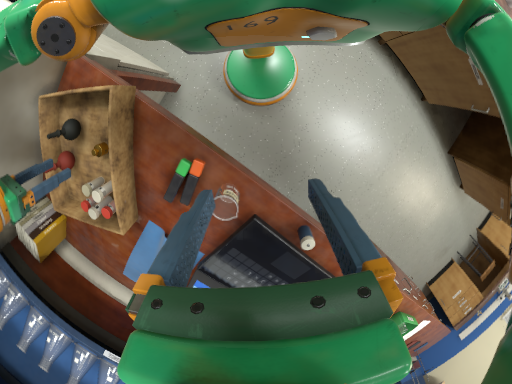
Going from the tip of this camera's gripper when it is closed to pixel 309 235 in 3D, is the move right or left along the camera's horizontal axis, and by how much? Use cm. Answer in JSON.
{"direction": "right", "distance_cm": 11.9}

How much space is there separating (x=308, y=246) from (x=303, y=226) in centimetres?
5.8

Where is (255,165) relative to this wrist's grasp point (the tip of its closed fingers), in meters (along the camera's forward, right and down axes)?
(1.131, -0.007, -0.175)

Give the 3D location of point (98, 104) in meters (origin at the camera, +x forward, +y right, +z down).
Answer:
(0.340, -0.377, -0.209)

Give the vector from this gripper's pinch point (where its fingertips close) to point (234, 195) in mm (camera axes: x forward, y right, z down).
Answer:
(226, -47, 6)

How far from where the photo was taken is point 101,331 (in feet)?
1.315

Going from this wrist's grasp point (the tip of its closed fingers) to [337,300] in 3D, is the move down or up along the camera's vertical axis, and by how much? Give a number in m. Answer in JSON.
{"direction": "down", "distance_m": 0.031}

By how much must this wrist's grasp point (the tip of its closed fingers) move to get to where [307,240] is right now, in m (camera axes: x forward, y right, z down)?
(0.259, 0.111, 0.108)

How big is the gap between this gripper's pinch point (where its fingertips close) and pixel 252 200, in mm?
284

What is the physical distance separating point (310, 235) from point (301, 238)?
22 millimetres

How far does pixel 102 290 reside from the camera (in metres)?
0.541

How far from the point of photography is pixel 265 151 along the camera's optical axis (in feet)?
4.128

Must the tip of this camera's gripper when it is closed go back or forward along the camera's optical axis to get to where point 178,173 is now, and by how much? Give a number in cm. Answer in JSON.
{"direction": "forward", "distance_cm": 23.9}

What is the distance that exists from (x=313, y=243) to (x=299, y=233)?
4.6 cm

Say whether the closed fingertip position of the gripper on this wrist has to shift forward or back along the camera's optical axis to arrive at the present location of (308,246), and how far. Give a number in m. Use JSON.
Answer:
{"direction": "forward", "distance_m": 0.263}

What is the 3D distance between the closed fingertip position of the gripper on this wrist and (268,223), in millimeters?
319

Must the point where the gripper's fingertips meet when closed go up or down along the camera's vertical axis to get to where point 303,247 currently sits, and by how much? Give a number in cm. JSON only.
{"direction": "down", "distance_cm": 12.6}

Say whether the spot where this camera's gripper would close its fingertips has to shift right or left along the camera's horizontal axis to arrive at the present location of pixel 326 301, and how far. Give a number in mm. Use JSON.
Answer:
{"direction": "right", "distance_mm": 17}

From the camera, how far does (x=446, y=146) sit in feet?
3.834

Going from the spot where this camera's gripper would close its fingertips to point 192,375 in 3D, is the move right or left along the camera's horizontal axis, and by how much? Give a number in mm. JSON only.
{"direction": "left", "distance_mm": 19}
